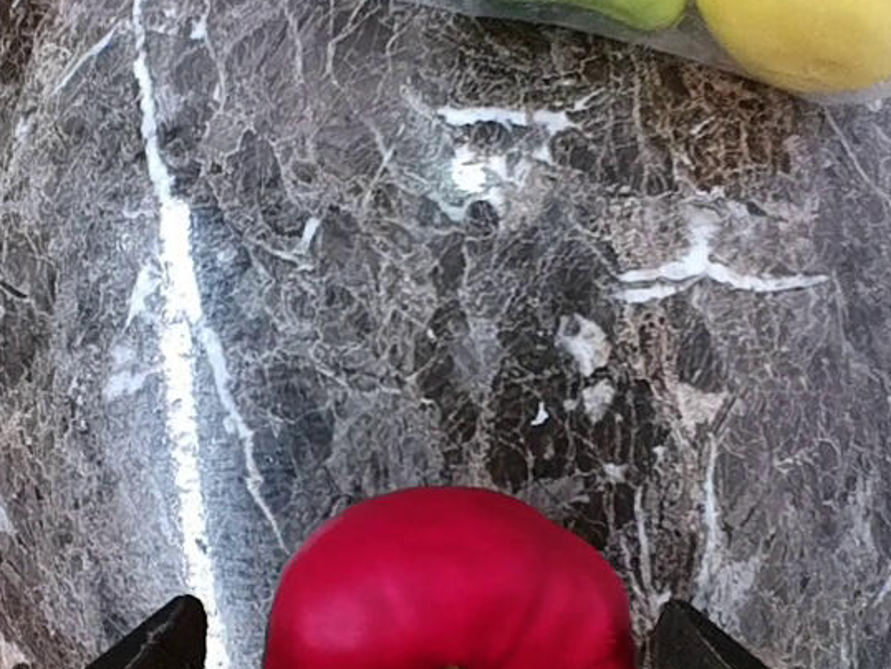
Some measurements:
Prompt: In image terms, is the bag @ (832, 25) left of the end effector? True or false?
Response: False.

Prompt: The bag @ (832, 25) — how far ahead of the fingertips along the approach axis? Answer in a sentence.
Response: In the pointing direction, the distance still to close between the jaws and the bag @ (832, 25) is 2.6 inches.

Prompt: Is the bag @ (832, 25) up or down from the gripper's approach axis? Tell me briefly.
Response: It's up.

